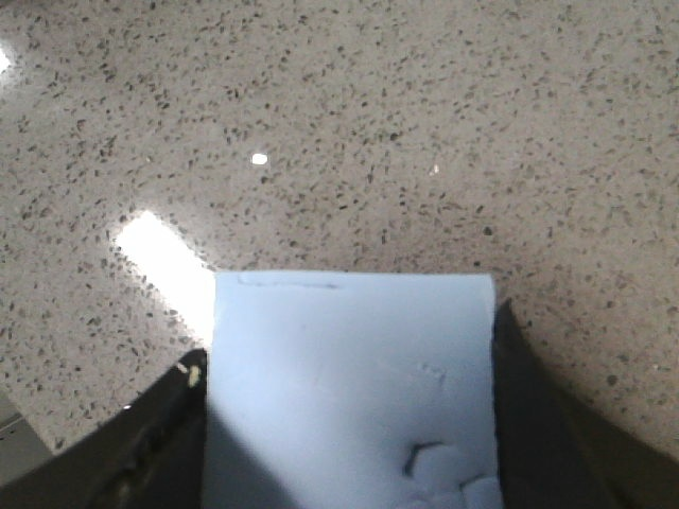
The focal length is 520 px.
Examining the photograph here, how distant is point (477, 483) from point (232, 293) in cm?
5.7

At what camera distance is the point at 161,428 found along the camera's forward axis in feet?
0.25

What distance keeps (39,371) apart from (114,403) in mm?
27

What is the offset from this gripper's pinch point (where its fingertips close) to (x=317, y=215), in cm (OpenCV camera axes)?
(-0.9, -4.1, 5.8)

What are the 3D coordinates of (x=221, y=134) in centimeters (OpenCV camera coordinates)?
(-4.0, -3.7, 18.1)

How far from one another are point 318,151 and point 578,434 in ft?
0.42

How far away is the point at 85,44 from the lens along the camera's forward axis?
0.619 ft

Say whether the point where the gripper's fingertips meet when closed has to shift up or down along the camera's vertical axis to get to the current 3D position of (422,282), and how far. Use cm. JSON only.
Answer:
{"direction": "up", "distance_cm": 2.4}

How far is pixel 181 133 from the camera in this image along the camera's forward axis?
18.1 centimetres

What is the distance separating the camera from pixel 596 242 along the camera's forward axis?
0.17 m

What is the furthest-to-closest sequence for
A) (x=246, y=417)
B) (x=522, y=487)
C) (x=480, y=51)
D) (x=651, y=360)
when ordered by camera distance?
(x=480, y=51), (x=651, y=360), (x=246, y=417), (x=522, y=487)

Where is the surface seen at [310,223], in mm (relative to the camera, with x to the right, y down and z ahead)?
(-9, -6, 174)

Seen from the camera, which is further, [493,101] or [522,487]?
[493,101]

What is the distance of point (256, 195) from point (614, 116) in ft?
0.41

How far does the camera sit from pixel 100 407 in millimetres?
165

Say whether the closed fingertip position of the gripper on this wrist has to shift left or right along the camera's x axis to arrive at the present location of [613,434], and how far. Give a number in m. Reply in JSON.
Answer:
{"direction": "right", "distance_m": 0.035}

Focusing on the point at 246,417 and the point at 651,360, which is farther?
the point at 651,360

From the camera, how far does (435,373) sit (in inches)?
3.84

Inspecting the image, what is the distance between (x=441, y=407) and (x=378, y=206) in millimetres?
94

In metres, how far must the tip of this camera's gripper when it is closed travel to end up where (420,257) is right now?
0.07

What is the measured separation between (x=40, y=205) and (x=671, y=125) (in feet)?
0.70

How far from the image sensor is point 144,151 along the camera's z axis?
18.0 cm

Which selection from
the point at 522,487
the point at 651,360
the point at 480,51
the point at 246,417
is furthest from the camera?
the point at 480,51

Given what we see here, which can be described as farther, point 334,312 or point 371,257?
point 371,257

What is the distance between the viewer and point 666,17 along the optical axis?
184 mm

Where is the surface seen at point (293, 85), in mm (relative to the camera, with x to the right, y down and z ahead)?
(-15, -55, 183)

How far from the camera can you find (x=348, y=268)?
171 millimetres
